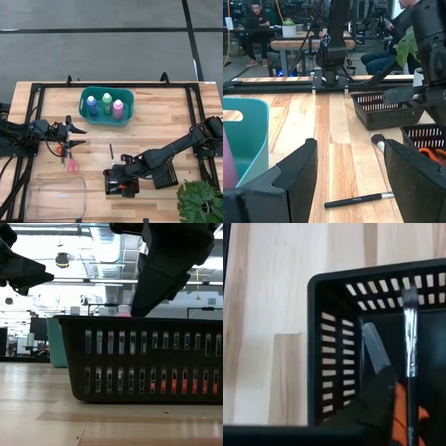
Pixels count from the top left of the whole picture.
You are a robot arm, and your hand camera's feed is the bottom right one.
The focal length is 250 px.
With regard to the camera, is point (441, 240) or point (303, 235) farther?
point (303, 235)

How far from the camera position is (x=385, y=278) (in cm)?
13.4

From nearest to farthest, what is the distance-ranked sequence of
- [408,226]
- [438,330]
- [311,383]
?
[311,383] < [438,330] < [408,226]

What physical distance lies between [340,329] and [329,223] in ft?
0.33

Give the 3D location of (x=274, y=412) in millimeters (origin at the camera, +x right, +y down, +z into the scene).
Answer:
(-46, 62, 211)

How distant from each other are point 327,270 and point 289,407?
11.3cm

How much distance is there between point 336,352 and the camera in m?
0.16

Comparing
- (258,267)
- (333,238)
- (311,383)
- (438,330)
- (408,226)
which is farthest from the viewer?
(258,267)

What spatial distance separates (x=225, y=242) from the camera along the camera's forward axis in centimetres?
25.5

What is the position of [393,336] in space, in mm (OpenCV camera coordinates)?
(43, 2, 178)

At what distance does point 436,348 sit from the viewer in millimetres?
165

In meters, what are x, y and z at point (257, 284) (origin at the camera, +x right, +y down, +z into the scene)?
(-0.064, -0.044, 0.233)

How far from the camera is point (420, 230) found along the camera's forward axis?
18.2 centimetres

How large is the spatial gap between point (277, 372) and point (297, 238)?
115mm

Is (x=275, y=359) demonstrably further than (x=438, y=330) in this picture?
Yes

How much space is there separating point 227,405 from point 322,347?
12.5 cm

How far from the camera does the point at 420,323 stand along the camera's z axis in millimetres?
172

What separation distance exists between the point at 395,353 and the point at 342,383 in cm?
4.4

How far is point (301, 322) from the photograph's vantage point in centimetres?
21.2

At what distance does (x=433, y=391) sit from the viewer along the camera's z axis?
82mm

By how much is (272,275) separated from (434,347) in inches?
5.89

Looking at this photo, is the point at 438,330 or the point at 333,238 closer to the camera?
the point at 438,330

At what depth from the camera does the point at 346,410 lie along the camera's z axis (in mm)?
67
